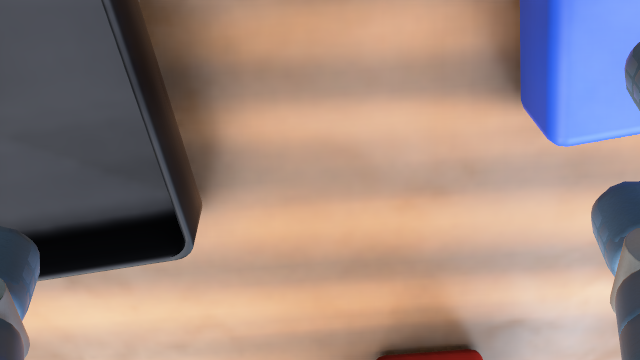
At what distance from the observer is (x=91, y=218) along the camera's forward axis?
0.756 ft

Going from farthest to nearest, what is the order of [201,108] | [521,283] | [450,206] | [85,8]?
[521,283]
[450,206]
[201,108]
[85,8]

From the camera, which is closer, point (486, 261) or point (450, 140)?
point (450, 140)

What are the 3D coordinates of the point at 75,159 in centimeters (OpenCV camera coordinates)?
(-8.7, -0.7, 21.7)

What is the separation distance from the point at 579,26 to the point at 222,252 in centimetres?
15.3

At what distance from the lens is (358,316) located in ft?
0.873

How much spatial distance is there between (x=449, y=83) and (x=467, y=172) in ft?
0.124

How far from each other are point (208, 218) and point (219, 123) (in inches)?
1.63

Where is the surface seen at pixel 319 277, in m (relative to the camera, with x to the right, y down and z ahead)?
(0.000, 0.041, 0.254)

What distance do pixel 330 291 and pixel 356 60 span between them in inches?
4.04

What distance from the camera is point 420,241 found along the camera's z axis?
246 millimetres

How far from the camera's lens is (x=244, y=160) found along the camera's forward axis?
0.223 metres

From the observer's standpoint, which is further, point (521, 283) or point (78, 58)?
point (521, 283)

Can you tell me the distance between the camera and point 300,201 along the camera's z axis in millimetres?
234

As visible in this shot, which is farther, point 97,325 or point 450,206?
point 97,325

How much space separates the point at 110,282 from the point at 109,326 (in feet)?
0.083

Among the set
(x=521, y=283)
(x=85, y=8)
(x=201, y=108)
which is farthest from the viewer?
(x=521, y=283)

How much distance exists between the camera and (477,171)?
0.230 meters

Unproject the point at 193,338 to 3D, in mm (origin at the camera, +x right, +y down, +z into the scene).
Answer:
(-56, 70, 269)

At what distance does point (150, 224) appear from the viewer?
22.8 cm

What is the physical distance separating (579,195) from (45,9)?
201 millimetres

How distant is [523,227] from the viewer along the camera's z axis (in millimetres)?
244

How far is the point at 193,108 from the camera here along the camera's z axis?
8.34 inches
